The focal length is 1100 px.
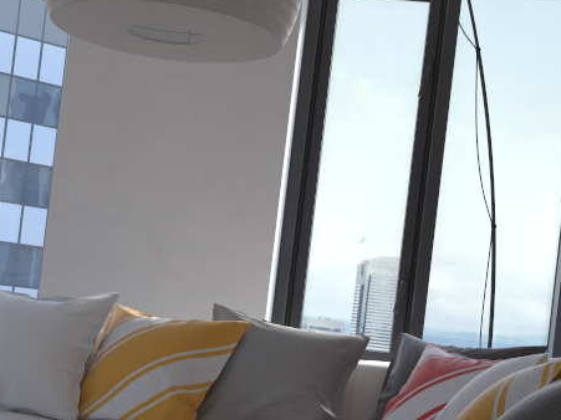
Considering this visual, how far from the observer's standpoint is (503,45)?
17.0 feet

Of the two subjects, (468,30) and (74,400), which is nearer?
(74,400)

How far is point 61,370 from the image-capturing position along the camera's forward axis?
3.50 m

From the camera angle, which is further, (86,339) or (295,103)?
(295,103)

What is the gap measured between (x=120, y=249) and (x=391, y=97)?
57.4 inches

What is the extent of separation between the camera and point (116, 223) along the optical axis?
4759 mm

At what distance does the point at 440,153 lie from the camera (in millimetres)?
5033

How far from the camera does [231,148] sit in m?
4.76

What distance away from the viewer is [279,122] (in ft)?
15.6

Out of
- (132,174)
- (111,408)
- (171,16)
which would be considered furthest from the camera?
(132,174)

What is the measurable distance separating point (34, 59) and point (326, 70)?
4.64 ft

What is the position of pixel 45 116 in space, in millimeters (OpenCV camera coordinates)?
(-1135, -453, 5310)

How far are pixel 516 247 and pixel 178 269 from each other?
1.56 metres

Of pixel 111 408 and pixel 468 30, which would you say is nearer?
pixel 111 408

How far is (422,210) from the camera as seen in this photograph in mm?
5119

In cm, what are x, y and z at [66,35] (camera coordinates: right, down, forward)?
(-103, -84, 534)

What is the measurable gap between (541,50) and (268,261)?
5.33ft

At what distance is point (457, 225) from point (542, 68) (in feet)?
2.65

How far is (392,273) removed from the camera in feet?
16.8

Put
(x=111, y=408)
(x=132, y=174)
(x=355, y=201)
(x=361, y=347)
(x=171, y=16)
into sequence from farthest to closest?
(x=355, y=201) > (x=132, y=174) > (x=361, y=347) > (x=111, y=408) > (x=171, y=16)

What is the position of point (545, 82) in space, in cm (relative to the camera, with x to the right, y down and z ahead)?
(120, -57, 516)

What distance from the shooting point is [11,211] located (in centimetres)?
528

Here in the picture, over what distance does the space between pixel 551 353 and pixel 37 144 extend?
2578 millimetres
